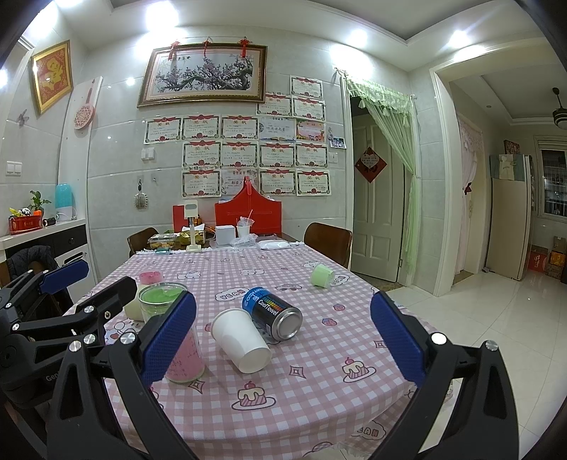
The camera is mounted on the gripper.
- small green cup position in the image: 321,275
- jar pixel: 189,356
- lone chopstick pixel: No lone chopstick in this image.
